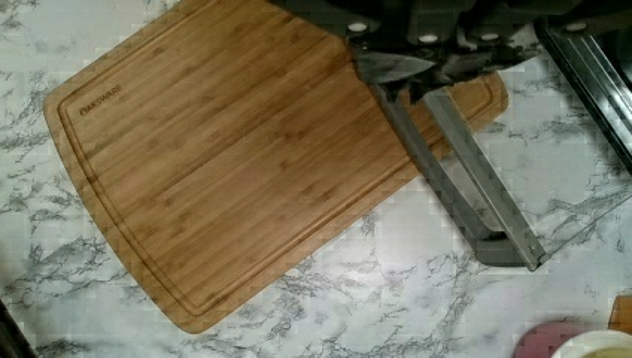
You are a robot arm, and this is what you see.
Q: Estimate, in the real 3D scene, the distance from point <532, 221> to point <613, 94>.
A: About 14.1 cm.
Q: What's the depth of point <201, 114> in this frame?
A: About 47.4 cm.
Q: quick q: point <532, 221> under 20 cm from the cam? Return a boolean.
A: False
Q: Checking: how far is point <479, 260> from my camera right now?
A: About 42.8 cm.
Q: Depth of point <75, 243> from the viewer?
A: About 46.6 cm.
